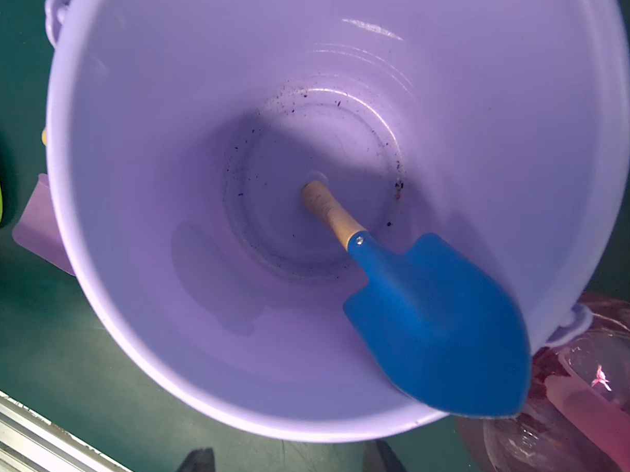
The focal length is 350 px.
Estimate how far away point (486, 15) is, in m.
0.149
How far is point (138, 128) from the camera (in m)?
0.167
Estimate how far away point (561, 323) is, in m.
0.132
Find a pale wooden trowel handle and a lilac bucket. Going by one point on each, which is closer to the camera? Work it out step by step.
Pale wooden trowel handle: pixel (321, 203), depth ~ 25.7 cm
Lilac bucket: pixel (449, 97), depth ~ 19.9 cm
Compare the depths: 19.9 < 25.7
Answer: lilac bucket
